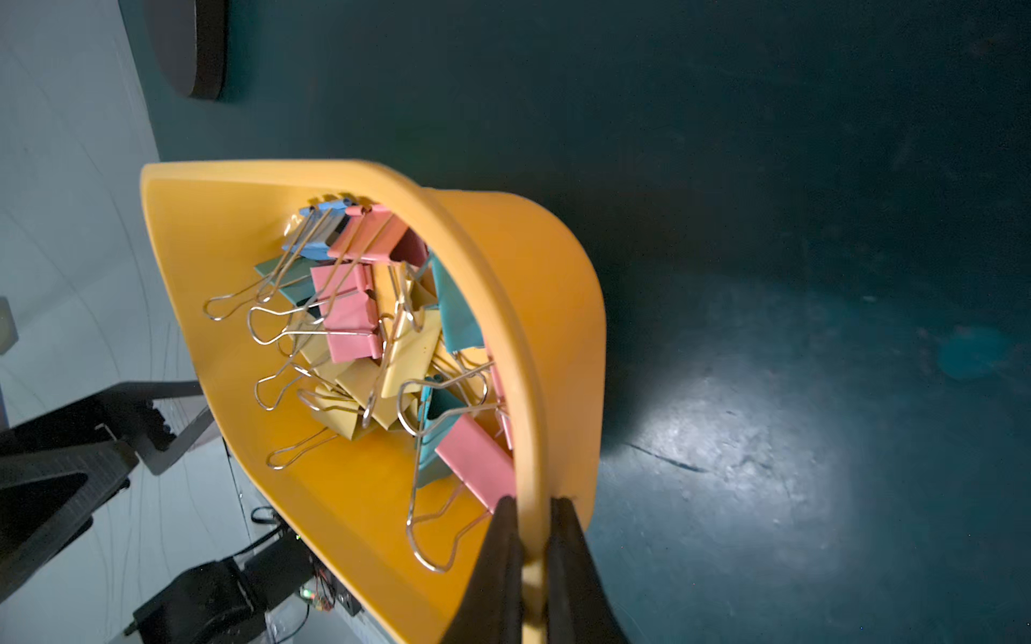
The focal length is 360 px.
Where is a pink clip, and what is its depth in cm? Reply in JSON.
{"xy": [470, 452], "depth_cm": 15.5}
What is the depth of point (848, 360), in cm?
11.5
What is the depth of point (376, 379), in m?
0.185
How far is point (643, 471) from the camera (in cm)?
16.7
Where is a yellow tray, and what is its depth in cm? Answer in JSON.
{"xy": [216, 206], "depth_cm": 18.5}
